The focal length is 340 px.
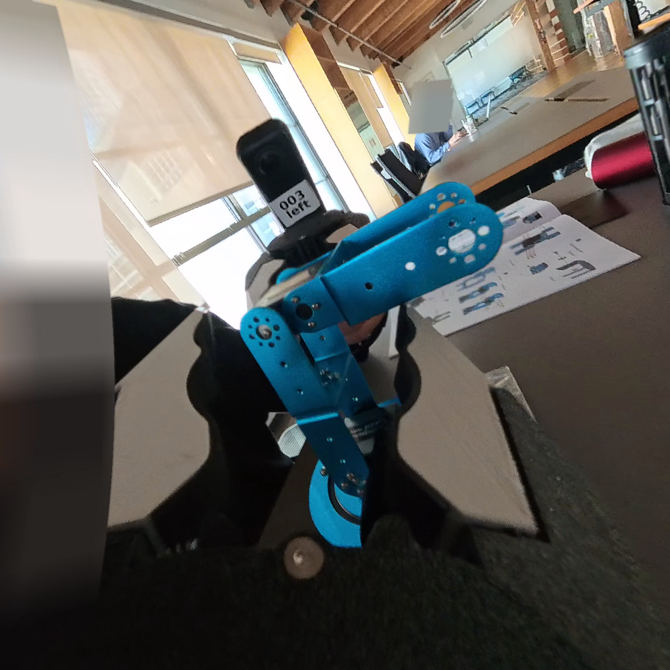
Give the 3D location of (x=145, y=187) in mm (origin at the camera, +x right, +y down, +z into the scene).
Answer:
(-1138, -880, 1956)

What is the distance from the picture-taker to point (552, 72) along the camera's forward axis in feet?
17.335

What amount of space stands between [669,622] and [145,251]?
226.4cm

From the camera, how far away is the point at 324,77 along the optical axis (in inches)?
170.83

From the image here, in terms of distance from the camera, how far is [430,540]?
0.069 meters

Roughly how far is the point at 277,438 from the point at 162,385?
0.712m

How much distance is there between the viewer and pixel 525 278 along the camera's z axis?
1.537 feet

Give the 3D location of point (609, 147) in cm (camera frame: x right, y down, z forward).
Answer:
(38.9, -26.7, 52.7)

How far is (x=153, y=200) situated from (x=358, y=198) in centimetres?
351.8

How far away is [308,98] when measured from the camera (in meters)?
4.486

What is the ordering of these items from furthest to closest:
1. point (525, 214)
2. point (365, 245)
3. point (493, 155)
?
point (493, 155) > point (525, 214) > point (365, 245)

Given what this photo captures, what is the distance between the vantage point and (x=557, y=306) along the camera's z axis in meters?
0.386

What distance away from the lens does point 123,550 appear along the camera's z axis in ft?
0.174

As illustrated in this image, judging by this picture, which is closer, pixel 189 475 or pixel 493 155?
pixel 189 475

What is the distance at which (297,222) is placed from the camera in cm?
31.6

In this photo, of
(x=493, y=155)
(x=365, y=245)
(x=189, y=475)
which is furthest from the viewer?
(x=493, y=155)

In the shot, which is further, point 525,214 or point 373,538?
point 525,214

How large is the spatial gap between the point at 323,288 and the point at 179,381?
6.8 centimetres

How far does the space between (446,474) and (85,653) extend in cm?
6.2

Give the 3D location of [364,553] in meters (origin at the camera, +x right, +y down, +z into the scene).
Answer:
(0.004, 0.033, 0.052)

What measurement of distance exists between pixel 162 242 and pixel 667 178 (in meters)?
2.386

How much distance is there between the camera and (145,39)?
2.350 m

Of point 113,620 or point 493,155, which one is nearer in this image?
point 113,620
